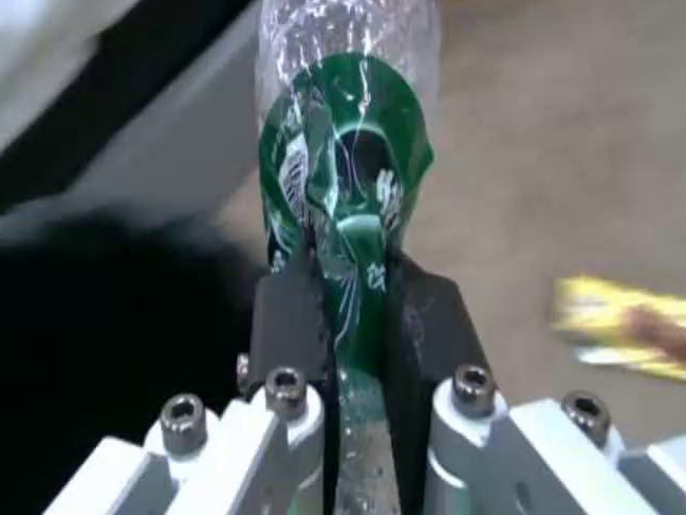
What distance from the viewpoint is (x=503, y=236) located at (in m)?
0.719

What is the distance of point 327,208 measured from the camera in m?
0.121

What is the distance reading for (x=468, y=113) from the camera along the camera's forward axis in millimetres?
902

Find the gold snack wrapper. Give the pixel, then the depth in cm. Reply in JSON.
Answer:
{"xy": [675, 335], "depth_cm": 56.8}

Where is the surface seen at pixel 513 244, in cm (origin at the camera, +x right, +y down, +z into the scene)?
(22.6, -1.2, 70.7)

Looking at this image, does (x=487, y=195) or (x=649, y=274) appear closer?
(x=649, y=274)

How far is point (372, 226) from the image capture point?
121 mm

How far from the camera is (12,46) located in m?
0.561

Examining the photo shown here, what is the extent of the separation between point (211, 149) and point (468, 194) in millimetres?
429

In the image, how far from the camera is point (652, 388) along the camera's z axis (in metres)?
0.550

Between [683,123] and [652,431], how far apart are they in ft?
1.327

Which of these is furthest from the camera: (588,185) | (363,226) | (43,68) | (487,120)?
(487,120)

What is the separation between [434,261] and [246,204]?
357mm

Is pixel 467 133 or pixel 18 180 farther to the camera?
pixel 467 133

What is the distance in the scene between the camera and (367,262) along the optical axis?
12.0 centimetres

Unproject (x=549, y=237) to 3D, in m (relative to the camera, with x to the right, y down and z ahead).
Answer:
(0.270, -0.019, 0.700)

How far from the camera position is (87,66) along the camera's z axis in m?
0.695
